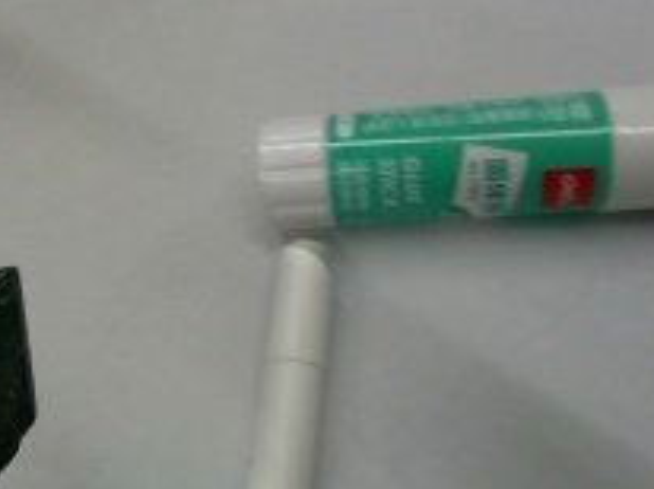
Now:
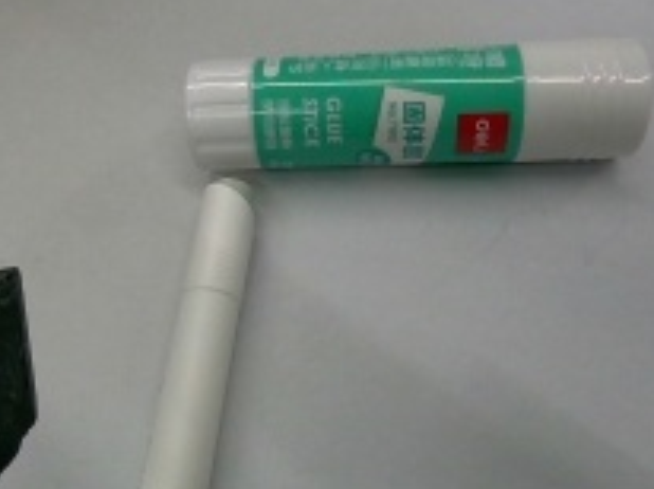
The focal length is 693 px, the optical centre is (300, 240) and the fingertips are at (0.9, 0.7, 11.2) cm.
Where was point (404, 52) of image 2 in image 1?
[483, 105]
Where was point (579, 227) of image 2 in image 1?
out of view
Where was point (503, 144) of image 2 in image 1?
[589, 197]
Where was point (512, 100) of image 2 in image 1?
[600, 153]
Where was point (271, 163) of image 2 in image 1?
[347, 222]
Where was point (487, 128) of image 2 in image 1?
[573, 182]
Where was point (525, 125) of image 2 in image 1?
[614, 177]
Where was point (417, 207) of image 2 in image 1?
[500, 262]
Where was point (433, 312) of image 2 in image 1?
[522, 374]
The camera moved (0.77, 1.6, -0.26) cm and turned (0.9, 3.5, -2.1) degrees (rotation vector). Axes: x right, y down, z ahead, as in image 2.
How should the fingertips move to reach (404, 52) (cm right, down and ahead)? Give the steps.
Same point in image 1: (483, 105)
Lens distortion: small
Corrected for the turn = (483, 105) rotated by (-0.9, -3.5, 2.1) degrees = (442, 124)
Parallax in y = 124 - 52 = 72 px
Pixels from centre = 124 - 240 = -116 px
Depth = (focal length × move down - pixels from centre × move ahead) / parallax = (693 × 1.6 - (-116) × (-0.26)) / 72 = (1108.8 - 30.16) / 72 = 1078.64 / 72 = 15.0 cm
Right of the camera = (x - centre x) × depth / focal length = (404 - 300) × 15.0 / 693 = 2.3 cm
Down from the camera = (y - centre y) × depth / focal length = (52 - 240) × 15.0 / 693 = -4.1 cm
Offset = (right, down, depth) - fingertips = (2.3, -4.1, 15.0) - (0.9, 0.7, 11.2) = (1.4, -4.8, 3.8) cm
Between the fingers? no
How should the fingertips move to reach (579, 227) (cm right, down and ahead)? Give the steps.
Same point in image 1: out of view, so can't triangulate
Depth by eye ≈ 15.1 cm
Right of the camera = (x - centre x) × depth / focal length = (579 - 300) × 15.1 / 693 = 6.1 cm
Down from the camera = (y - centre y) × depth / focal length = (227 - 240) × 15.1 / 693 = -0.3 cm
Offset = (right, down, depth) - fingertips = (6.1, -0.3, 15.1) - (0.9, 0.7, 11.2) = (5.2, -1.0, 3.9) cm
Between the fingers? no
